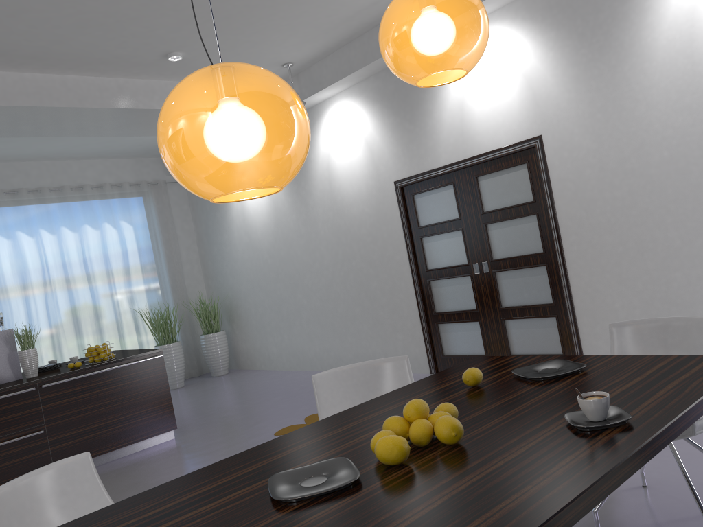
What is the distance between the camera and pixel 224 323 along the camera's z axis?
9.55 m

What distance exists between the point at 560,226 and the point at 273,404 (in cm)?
338

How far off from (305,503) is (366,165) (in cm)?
548

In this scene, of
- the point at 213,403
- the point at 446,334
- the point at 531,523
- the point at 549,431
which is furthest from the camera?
the point at 213,403

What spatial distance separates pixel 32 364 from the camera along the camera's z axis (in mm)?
5238

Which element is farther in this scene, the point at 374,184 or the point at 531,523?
the point at 374,184

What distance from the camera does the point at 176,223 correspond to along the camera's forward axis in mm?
9675

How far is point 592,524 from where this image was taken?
8.70 ft

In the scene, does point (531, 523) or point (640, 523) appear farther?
point (640, 523)

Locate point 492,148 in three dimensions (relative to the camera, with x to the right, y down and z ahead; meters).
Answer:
(1.26, -1.03, 5.45)

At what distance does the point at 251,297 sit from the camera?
29.0ft

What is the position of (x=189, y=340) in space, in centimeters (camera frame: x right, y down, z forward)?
(-252, 119, 947)

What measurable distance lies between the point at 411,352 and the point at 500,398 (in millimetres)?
4572

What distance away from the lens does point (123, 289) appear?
29.2 ft

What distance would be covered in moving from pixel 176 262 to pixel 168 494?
8128 mm

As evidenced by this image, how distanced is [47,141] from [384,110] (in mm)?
4328

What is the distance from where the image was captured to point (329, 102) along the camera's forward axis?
22.9ft

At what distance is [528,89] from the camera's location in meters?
5.10

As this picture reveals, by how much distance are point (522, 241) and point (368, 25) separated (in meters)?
2.51

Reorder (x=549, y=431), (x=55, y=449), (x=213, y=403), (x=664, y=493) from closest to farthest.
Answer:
1. (x=549, y=431)
2. (x=664, y=493)
3. (x=55, y=449)
4. (x=213, y=403)

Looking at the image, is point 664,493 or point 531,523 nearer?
point 531,523

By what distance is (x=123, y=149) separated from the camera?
8712 mm

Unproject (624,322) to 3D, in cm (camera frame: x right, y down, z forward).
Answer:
(129, 28, 288)
